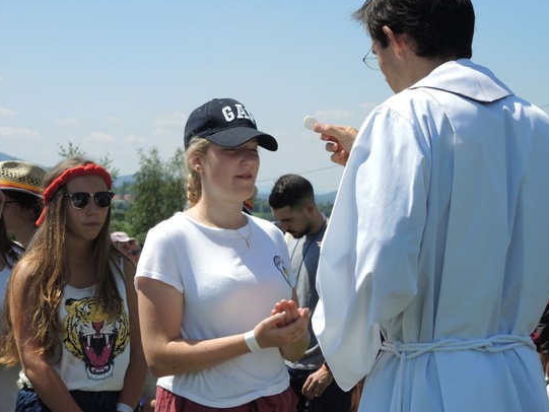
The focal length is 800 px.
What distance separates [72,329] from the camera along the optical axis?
334 cm

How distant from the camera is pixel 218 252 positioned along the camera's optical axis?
2.95 meters

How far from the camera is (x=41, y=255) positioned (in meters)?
3.41

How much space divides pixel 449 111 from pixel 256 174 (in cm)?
114

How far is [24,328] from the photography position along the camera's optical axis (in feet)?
10.8

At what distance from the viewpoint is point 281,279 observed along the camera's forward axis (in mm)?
3061

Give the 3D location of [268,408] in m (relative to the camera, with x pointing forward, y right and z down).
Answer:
(2.90, -0.02, 0.73)

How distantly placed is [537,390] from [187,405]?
4.08ft

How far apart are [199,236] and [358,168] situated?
968 millimetres

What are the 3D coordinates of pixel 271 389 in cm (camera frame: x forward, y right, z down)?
(296, -1, 68)

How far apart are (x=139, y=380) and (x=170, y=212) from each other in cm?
6889

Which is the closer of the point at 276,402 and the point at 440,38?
the point at 440,38

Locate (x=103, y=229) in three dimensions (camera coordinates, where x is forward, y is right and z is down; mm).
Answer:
(3619, -781, 109)

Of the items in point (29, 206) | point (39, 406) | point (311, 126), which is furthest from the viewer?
point (29, 206)

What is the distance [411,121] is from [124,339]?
1.93m

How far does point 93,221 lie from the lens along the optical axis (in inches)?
139

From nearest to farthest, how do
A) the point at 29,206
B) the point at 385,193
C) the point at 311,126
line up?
the point at 385,193 < the point at 311,126 < the point at 29,206

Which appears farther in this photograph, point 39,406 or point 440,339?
point 39,406

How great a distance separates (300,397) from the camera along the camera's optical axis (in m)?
5.68

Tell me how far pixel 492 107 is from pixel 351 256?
1.82 feet

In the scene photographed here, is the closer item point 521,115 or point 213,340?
point 521,115

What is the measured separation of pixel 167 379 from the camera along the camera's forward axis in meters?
2.93

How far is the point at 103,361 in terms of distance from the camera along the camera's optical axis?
3.38 m
